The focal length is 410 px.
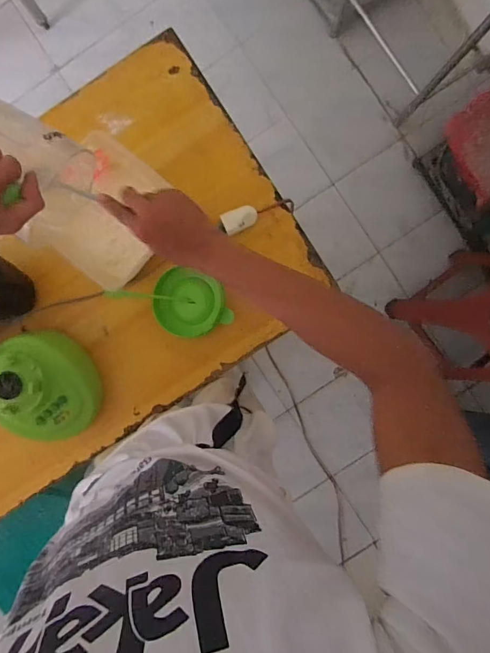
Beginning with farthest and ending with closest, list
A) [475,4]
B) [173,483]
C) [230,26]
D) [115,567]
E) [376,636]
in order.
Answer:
[230,26]
[475,4]
[173,483]
[115,567]
[376,636]

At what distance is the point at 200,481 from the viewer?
1.272 feet

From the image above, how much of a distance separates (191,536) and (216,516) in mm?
29

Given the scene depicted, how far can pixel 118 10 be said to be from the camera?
1.381 m

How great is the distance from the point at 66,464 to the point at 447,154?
4.487ft

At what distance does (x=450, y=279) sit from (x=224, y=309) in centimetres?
88.8

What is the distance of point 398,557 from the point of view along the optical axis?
26.4 centimetres

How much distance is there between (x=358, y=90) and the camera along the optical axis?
1376 millimetres

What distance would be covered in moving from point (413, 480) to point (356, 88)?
1449 mm

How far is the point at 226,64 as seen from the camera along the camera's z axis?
1403mm

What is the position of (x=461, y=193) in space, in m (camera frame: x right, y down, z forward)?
(0.693, -0.425, 1.302)

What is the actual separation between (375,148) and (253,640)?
1.467 metres

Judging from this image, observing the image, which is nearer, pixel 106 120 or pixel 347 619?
pixel 347 619

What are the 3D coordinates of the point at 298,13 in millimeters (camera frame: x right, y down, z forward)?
(181, -1071, 1372)

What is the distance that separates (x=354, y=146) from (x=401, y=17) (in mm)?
488

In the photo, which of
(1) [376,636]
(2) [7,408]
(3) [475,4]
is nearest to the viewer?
(1) [376,636]

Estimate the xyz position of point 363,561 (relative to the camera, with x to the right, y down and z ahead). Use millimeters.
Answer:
(78, 155, 272)

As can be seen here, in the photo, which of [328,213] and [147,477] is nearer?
[147,477]

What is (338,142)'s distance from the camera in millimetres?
1471

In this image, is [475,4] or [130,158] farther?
[475,4]

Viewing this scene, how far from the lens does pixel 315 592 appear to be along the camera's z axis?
0.258 m

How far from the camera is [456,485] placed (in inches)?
11.15

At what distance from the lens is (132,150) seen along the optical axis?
741mm
